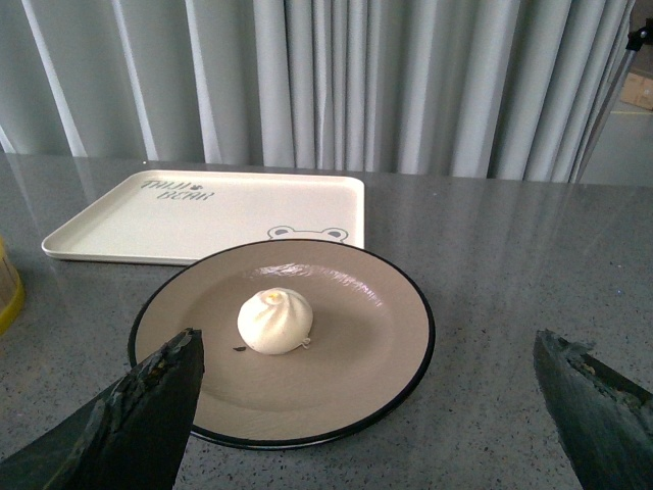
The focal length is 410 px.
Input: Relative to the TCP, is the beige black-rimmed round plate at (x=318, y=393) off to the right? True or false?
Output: false
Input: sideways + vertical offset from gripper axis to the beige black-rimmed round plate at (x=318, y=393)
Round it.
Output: Shift 0.01 metres to the left and 0.16 metres down.
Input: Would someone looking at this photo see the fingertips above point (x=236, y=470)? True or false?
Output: True.
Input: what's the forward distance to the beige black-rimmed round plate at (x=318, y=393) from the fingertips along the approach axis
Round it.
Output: 0.12 metres from the fingertips.
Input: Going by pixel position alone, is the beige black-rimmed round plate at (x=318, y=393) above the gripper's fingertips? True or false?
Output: False.
